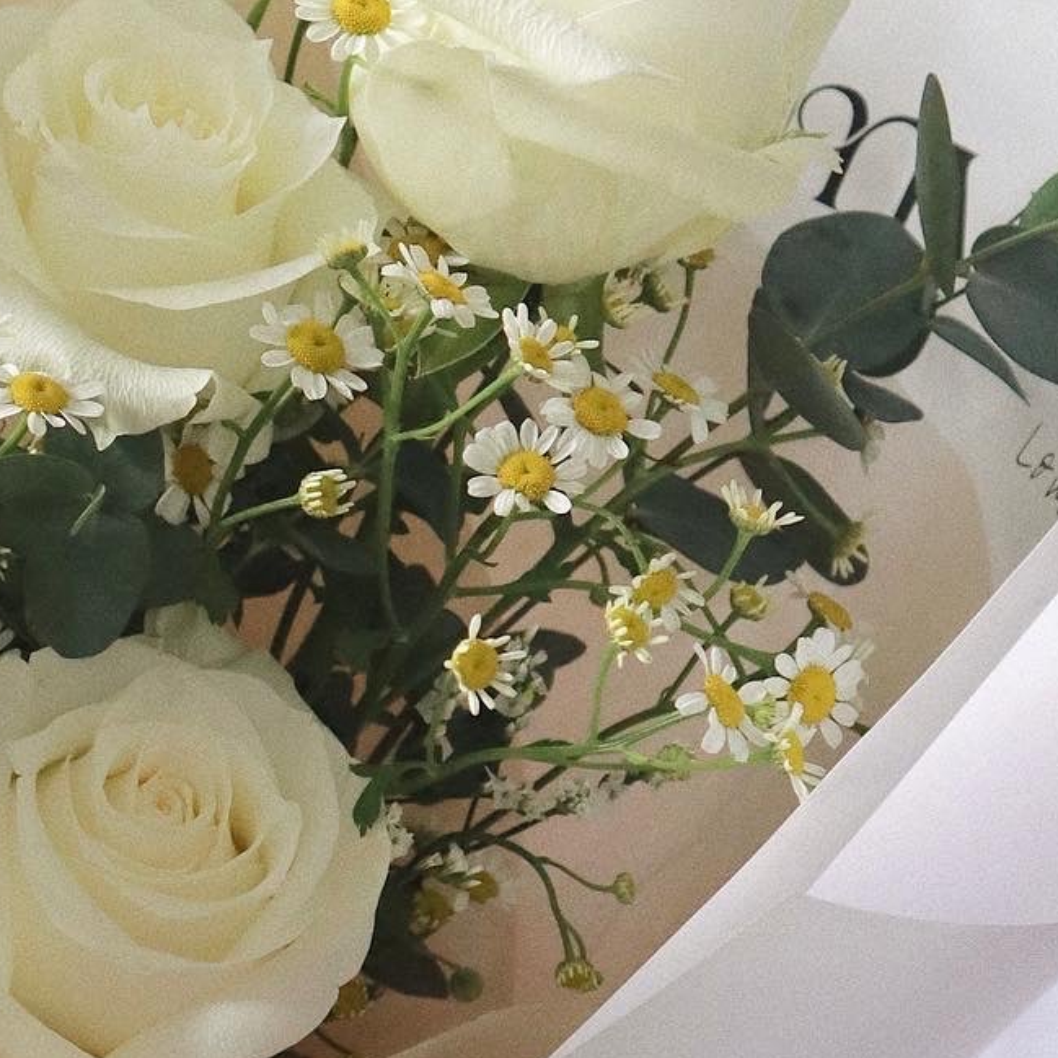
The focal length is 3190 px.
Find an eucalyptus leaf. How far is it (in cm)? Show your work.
Pixel: (941, 188)
Endpoints: (930, 70), (946, 297)
Apparent size = sqrt((946 - 930)^2 + (297 - 70)^2) = 228 px
Real size ≈ 3.5 cm
Depth = focal length * real size / apparent size = 3190 * 3.5 / 228 = 49.0 cm
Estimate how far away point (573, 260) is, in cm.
46.5
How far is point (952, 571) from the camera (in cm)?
52.8
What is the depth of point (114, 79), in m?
0.470
